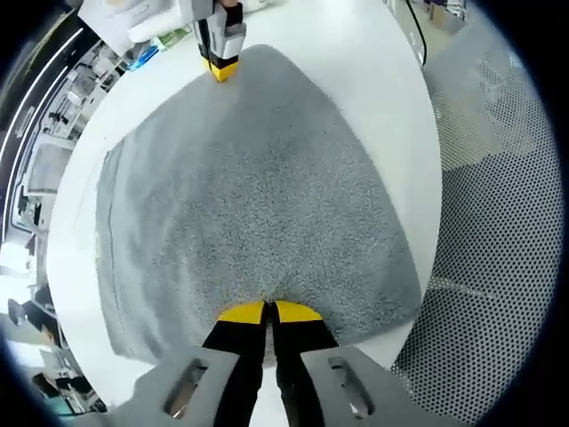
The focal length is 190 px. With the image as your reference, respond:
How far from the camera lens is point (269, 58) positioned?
186 mm

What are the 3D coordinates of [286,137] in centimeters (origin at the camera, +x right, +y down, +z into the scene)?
(0.8, -6.5, 14.7)

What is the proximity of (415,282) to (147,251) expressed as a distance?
23.7 cm

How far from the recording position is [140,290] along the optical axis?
0.148 meters

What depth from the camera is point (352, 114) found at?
0.141 metres

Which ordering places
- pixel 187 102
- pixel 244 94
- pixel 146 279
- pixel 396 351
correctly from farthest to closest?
1. pixel 187 102
2. pixel 244 94
3. pixel 146 279
4. pixel 396 351

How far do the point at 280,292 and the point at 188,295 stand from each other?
7.8 centimetres

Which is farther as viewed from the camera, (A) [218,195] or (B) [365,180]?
(A) [218,195]

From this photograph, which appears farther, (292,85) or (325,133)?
(292,85)

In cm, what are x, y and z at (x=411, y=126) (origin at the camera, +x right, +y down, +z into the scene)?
(12.6, -8.4, 12.9)

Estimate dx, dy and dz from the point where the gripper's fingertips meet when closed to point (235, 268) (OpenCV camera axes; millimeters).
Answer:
(-27, -13, 6)

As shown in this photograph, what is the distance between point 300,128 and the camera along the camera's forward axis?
0.480 ft

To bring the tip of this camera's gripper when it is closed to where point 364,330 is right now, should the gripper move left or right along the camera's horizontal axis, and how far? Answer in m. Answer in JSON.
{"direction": "right", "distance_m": 0.062}

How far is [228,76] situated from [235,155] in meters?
0.130

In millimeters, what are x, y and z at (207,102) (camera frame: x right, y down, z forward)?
(-83, -136, 185)

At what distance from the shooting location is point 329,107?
146mm

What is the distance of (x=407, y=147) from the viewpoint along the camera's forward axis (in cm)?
12.6

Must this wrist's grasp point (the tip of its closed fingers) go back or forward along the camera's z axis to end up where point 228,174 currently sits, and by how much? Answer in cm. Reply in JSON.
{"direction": "forward", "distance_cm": 2.6}

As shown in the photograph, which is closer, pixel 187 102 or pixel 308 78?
pixel 308 78

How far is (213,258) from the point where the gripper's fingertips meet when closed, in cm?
5.0

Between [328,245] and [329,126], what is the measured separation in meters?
0.097

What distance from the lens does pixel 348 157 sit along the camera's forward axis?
0.432 ft

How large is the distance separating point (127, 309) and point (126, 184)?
16.0 centimetres

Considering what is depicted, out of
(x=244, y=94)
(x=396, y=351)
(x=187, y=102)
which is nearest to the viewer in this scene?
(x=396, y=351)

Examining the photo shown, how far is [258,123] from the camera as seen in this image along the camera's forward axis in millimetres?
158

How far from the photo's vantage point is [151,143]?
0.641ft

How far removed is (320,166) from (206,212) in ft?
0.317
